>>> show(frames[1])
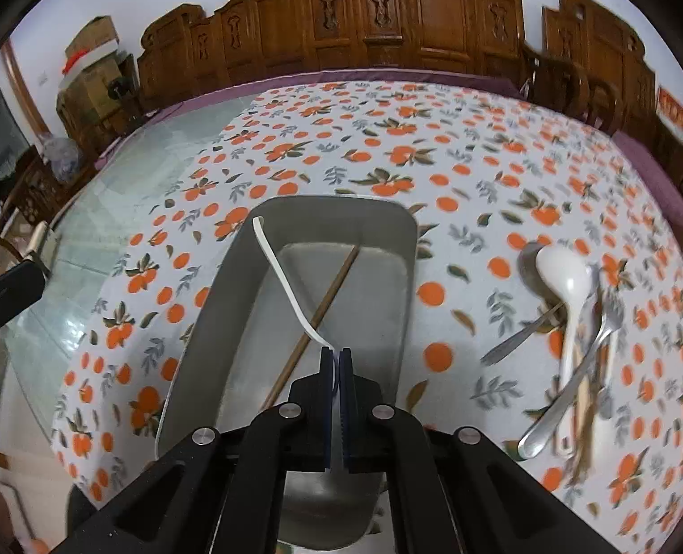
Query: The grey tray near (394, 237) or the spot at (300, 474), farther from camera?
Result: the grey tray near (394, 237)
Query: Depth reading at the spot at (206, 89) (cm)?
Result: 112.2 cm
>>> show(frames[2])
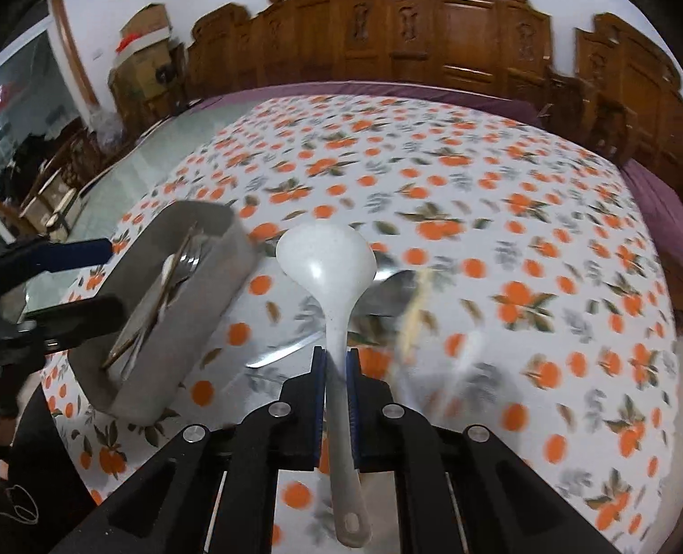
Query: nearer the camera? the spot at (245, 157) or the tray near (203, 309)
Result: the tray near (203, 309)
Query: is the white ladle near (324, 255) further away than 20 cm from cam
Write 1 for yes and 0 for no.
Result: 0
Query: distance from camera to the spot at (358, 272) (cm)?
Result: 14.7 cm
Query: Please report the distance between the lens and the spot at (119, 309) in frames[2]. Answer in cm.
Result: 9.5 cm
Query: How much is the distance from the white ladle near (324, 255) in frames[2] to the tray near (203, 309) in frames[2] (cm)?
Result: 11.9 cm
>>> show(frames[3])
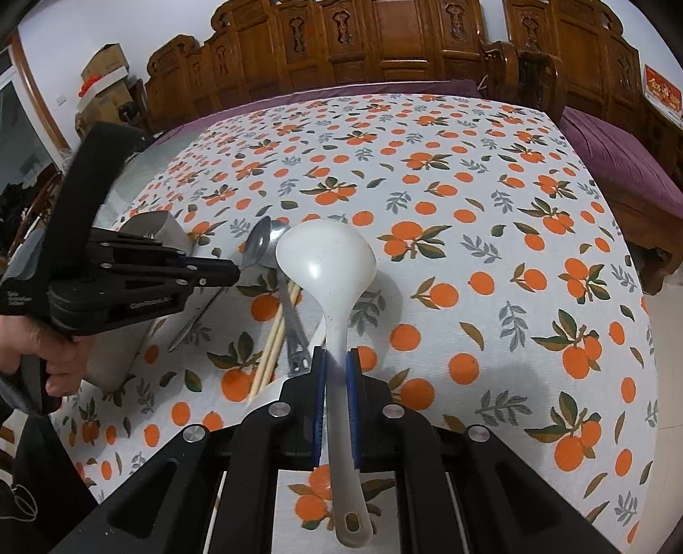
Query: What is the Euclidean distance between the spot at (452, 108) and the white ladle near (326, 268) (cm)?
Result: 45.2 cm
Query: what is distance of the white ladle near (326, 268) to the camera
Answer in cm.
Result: 14.7 cm
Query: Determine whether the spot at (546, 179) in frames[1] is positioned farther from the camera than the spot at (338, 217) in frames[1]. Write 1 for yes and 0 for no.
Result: 1
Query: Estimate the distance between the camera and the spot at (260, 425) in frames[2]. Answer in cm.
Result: 6.8 cm
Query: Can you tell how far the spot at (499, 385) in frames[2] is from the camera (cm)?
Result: 15.7 cm
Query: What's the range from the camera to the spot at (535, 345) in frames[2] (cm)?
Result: 16.8 cm
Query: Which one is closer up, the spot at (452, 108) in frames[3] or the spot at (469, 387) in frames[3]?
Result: the spot at (469, 387) in frames[3]
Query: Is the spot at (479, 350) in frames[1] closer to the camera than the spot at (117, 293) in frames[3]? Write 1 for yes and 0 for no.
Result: 0
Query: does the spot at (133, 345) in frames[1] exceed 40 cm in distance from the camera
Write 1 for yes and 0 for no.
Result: 0
